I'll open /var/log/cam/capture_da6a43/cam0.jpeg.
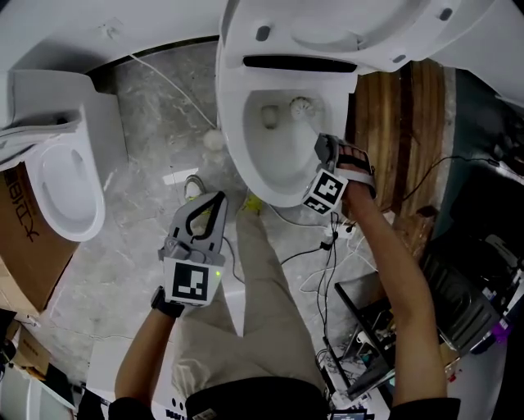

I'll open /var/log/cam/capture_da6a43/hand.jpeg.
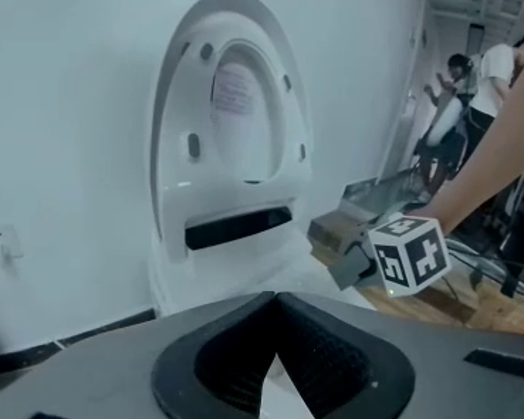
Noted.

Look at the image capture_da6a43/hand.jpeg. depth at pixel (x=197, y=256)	0.398 m
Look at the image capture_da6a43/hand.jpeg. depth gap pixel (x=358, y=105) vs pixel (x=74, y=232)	0.697 m
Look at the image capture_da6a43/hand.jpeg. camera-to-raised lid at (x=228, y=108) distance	0.454 m
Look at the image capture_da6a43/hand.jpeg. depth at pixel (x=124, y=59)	0.332 m
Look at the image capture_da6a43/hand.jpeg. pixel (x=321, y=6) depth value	0.588 m
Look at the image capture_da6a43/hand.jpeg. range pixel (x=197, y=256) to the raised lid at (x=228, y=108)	0.327 m
